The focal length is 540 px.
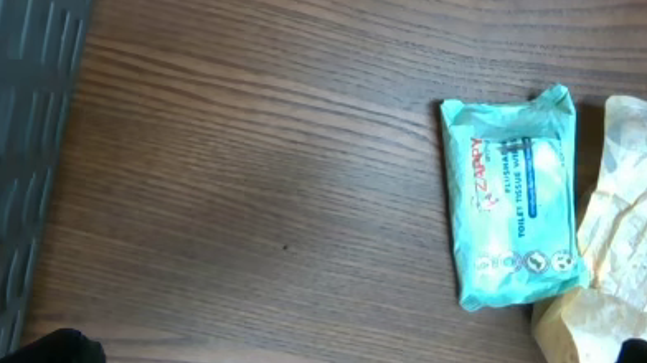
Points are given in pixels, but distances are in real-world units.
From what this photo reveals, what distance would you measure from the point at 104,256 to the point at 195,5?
6.08 inches

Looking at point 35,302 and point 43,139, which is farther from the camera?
point 35,302

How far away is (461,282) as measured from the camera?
0.324 m

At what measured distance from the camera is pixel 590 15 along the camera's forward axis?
321 millimetres

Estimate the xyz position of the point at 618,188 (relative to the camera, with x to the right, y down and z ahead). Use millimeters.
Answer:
(167, 4, 293)

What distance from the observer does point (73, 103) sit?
0.310 m

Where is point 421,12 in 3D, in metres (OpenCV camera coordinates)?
(0.059, -0.101, 0.315)

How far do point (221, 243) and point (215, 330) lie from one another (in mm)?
54

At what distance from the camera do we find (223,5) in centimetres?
30.9

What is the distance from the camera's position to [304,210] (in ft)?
1.062

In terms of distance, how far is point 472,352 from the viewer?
0.339m

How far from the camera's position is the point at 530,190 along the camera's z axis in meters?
0.299

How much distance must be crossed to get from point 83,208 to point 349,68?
174 millimetres

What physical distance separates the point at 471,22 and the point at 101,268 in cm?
26.3

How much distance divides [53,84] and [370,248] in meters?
0.193

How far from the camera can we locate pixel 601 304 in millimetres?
313

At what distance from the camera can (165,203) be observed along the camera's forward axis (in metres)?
0.319

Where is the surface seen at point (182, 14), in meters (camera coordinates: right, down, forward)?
(-0.080, -0.095, 0.308)

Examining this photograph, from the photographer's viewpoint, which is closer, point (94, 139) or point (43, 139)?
point (43, 139)

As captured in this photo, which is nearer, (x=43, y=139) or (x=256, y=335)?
(x=43, y=139)

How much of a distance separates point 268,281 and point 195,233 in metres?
0.052
